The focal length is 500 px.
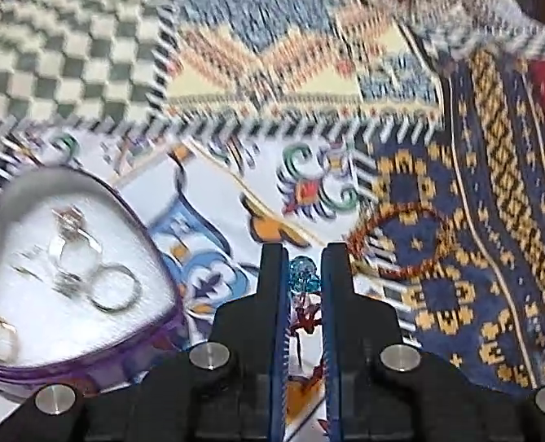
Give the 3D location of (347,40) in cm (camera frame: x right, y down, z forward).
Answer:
(4.8, -11.6, 30.7)

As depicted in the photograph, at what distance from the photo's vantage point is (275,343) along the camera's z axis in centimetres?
9.1

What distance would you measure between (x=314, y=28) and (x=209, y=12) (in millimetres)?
69

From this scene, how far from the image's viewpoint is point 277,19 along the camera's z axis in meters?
0.302

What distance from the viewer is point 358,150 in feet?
0.896

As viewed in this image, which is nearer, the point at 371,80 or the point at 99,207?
the point at 99,207

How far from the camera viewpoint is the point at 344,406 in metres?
0.076

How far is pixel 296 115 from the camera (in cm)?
27.1

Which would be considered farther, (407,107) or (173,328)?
(407,107)

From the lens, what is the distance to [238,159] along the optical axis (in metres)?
0.265

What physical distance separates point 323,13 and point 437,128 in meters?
0.112

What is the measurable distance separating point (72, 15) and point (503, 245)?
0.970ft

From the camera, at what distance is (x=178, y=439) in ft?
0.218

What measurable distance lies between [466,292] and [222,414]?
19.5 centimetres

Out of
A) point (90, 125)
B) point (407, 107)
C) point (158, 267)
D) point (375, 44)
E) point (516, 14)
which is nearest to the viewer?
point (158, 267)

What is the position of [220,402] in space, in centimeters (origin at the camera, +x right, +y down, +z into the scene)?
(-0.9, 3.0, 7.8)

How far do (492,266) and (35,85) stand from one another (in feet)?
0.902

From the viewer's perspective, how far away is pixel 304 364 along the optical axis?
0.685ft

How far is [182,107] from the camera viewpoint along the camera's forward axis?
272 mm

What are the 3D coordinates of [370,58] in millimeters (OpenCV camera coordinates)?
(64, -105, 309)

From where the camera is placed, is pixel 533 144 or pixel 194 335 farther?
pixel 533 144

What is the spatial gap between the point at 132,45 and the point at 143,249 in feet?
0.476

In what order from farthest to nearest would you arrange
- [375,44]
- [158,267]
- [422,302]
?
[375,44] → [422,302] → [158,267]
